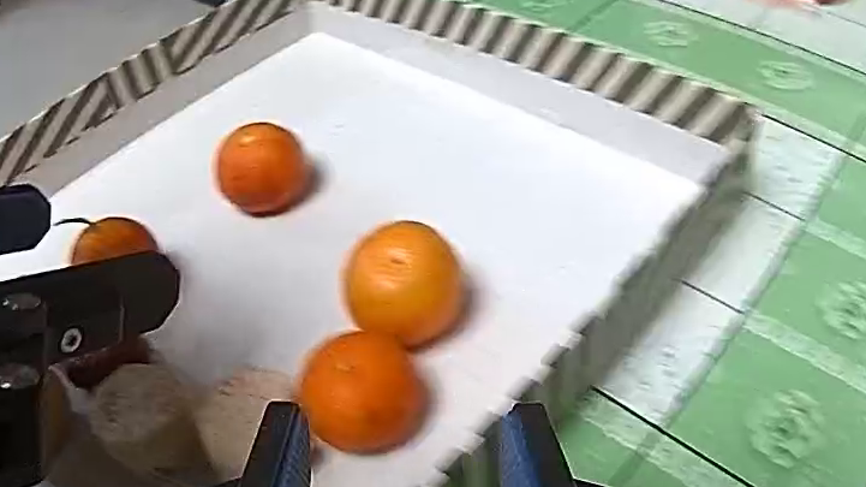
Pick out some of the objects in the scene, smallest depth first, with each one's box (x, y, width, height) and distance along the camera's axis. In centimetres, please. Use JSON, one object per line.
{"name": "orange fruit", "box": [295, 331, 133, 122], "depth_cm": 17.2}
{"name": "beige root vegetable piece", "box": [196, 368, 97, 111], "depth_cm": 17.4}
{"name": "beige root vegetable piece", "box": [90, 363, 109, 112], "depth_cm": 18.1}
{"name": "orange fruit", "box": [342, 221, 123, 127], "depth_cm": 19.1}
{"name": "orange fruit", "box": [215, 123, 96, 92], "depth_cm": 24.7}

